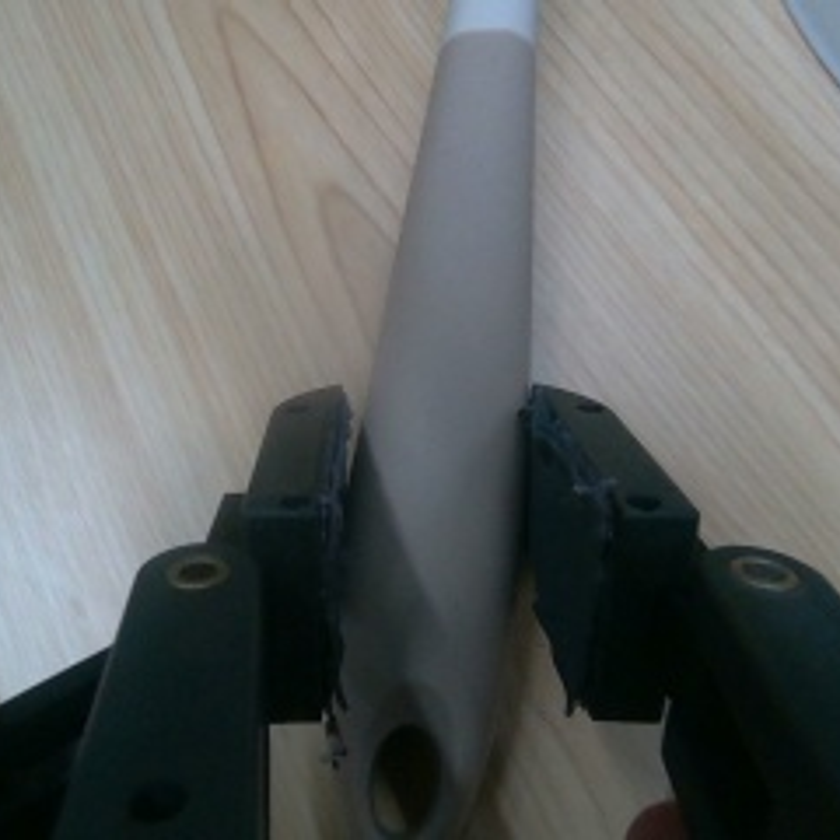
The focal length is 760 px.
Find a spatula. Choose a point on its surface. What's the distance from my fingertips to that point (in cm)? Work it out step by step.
Where the fingertips would meet: at (419, 464), depth ≈ 11.2 cm
Spatula: at (456, 369), depth ≈ 9.2 cm
Forward = object depth - fingertip depth = 9.2 - 11.2 = -2.0 cm
Right of the fingertips ≈ 0.3 cm
Down from the fingertips ≈ -1.3 cm
Total distance = sqrt(forward^2 + right^2 + down^2) = sqrt((-2.0)^2 + 0.3^2 + (-1.3)^2) = 2.4 cm
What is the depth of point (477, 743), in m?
0.078
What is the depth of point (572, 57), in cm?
14.9
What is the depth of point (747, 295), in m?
0.128
